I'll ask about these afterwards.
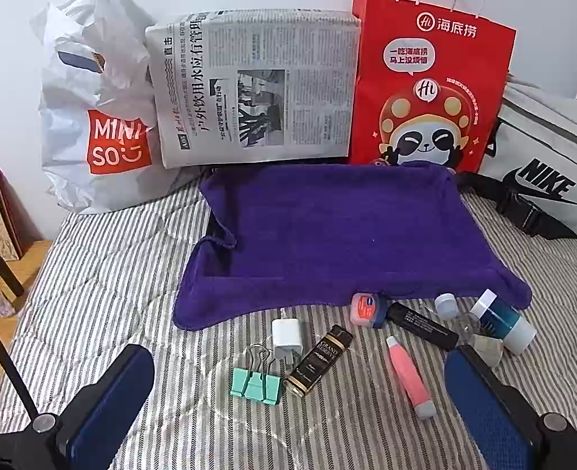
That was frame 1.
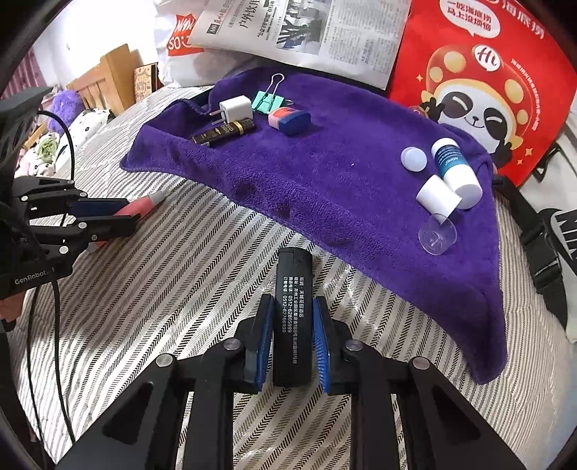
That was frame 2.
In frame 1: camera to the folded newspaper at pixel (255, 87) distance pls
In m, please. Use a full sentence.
Relative to the camera, the folded newspaper at pixel (255, 87) sits at a depth of 0.418 metres.
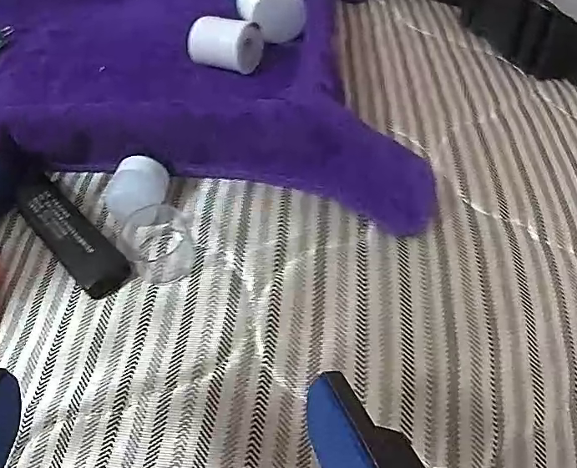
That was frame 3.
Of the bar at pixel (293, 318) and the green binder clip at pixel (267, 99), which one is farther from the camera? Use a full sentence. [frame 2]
From the camera's viewpoint, the farther of the green binder clip at pixel (267, 99) and the bar at pixel (293, 318) is the green binder clip.
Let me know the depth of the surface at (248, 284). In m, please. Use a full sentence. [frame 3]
The photo places the surface at (248, 284) at a depth of 0.191 metres.
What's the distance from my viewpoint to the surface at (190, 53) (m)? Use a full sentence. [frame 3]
The scene depth at the surface at (190, 53) is 0.269 metres.
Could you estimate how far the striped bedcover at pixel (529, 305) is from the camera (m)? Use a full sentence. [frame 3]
By my estimate, the striped bedcover at pixel (529, 305) is 0.179 metres from the camera.
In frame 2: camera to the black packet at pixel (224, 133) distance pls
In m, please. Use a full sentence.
The depth of the black packet at pixel (224, 133) is 0.187 metres.
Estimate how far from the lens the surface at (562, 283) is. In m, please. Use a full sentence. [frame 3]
The z-distance from the camera to the surface at (562, 283) is 0.184 metres.
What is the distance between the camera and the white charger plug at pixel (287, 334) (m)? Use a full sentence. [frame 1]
By my estimate, the white charger plug at pixel (287, 334) is 0.300 metres from the camera.
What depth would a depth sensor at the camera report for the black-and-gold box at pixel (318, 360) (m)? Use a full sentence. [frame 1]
Measured from the camera, the black-and-gold box at pixel (318, 360) is 0.297 metres away.
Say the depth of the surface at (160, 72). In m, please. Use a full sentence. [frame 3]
The distance between the lens and the surface at (160, 72) is 0.279 metres.
